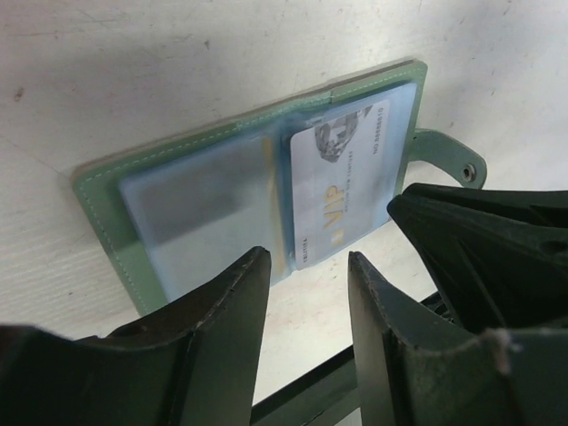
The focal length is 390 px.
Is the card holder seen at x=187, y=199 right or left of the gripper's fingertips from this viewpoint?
left
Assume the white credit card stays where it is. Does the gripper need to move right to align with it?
yes
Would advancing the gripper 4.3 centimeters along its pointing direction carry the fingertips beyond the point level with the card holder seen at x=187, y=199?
yes
